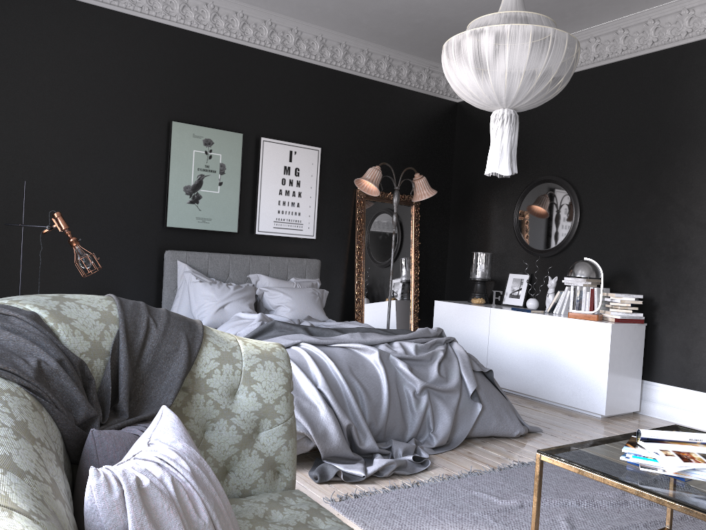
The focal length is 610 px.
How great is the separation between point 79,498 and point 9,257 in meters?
4.56

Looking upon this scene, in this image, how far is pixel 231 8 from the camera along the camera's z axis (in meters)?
6.32

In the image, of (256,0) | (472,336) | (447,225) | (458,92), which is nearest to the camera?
(458,92)

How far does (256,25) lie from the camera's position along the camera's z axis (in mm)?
6530

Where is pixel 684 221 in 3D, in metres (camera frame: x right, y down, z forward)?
(3.08, -0.52, 5.67)

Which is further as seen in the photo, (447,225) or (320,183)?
(447,225)

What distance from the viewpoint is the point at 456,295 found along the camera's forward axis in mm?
8130

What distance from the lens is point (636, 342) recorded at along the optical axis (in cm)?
576

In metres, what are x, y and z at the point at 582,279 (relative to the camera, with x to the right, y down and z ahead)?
(2.31, 0.03, 6.15)

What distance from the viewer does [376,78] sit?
744 cm

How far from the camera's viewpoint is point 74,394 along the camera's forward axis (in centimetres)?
156

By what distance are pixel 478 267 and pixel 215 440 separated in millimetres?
5655

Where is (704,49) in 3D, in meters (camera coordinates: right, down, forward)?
(3.21, -2.08, 5.58)

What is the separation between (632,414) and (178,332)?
5091 mm

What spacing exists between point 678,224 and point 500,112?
3125 millimetres

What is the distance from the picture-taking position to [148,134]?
19.7 ft

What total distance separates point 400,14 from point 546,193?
2.53 m

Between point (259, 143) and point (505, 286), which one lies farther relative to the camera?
point (505, 286)

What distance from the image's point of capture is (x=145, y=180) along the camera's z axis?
602 cm

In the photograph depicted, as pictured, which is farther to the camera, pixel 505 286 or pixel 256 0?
pixel 505 286

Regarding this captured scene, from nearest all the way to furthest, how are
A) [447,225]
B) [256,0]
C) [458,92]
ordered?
1. [458,92]
2. [256,0]
3. [447,225]

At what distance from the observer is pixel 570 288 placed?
6.31m

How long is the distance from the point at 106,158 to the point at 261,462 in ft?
14.6
